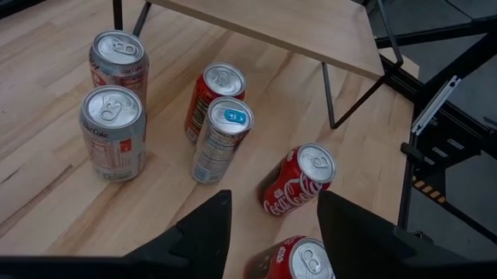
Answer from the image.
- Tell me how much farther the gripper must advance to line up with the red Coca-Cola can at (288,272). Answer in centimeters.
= 11.1
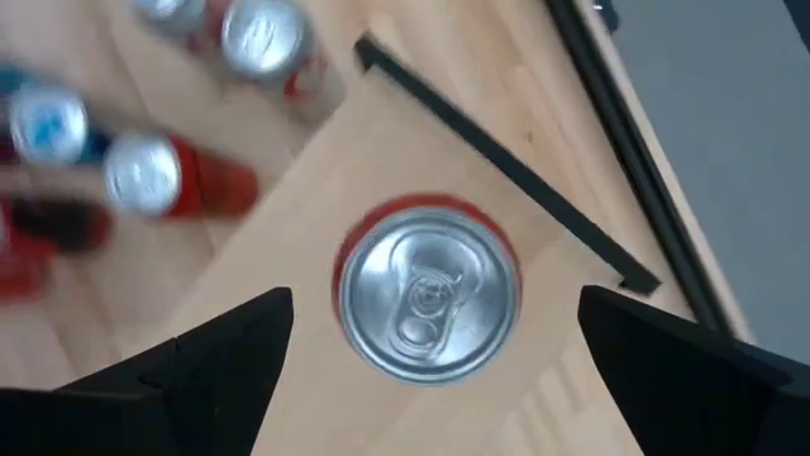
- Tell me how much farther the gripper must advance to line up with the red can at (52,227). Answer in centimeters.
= 22.2
